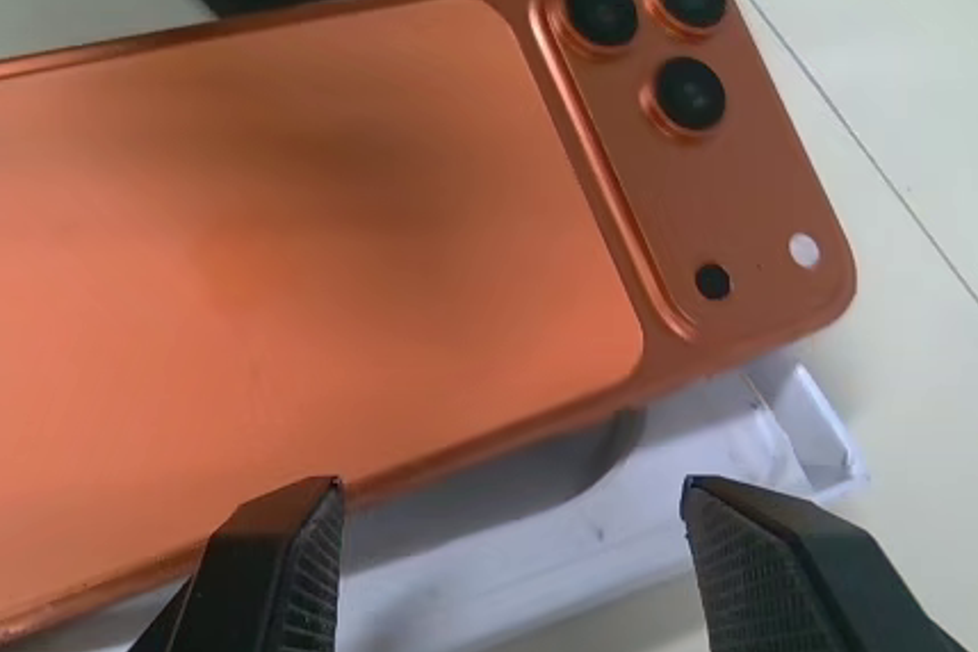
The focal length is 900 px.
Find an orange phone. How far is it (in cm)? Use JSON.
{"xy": [115, 288], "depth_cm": 12.2}
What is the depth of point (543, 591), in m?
0.147
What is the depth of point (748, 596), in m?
0.083
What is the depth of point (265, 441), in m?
0.124
